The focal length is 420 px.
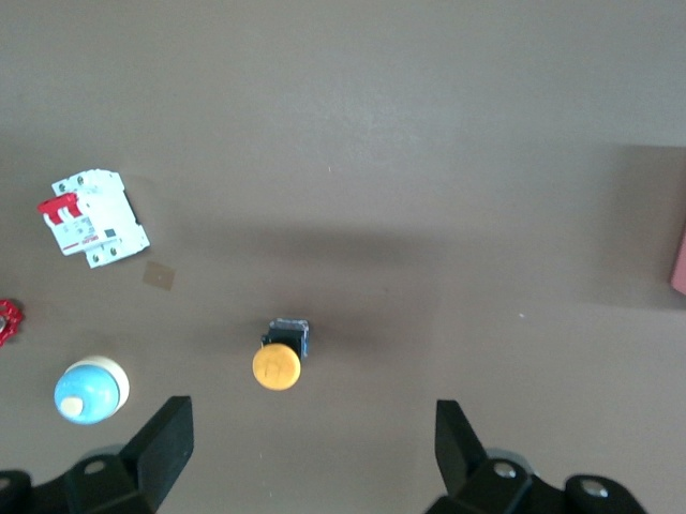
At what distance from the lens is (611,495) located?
9.3cm

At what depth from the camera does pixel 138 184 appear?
0.387m

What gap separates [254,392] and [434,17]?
390 mm

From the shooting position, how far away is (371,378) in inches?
16.42

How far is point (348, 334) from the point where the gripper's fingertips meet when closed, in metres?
0.246

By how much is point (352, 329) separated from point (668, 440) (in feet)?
1.125

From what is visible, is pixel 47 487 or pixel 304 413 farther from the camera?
pixel 304 413

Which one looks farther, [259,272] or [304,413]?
[304,413]

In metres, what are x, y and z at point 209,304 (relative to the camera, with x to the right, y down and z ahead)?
(-0.134, 0.045, 0.408)

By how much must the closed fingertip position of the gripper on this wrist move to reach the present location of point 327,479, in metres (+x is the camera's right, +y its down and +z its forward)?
(-0.009, 0.177, 0.278)

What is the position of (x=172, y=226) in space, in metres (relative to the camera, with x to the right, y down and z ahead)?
(-0.166, -0.031, 0.394)

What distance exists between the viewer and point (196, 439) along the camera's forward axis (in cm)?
43.8

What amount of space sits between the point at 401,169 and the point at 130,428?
1.278 ft

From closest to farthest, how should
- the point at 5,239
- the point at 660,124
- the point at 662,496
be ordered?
the point at 660,124, the point at 5,239, the point at 662,496

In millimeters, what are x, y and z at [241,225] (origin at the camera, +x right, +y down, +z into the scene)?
(-98, -31, 391)

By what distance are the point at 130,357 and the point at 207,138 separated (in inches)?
9.28

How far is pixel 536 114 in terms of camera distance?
36.2 centimetres

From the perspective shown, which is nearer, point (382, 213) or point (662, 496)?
point (382, 213)

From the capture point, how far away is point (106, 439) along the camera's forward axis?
1.452ft

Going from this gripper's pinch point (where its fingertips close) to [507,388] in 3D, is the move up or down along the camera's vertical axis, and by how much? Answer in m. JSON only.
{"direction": "down", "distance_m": 0.070}

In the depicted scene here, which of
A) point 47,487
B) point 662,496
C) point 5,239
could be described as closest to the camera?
point 47,487

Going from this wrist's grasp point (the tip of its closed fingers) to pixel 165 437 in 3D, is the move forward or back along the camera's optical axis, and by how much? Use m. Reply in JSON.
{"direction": "back", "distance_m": 0.037}

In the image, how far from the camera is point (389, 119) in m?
0.368

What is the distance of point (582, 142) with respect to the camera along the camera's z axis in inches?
14.40

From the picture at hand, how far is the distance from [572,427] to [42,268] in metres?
0.558

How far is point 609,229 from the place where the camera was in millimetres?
380

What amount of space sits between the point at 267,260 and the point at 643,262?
35.4 cm
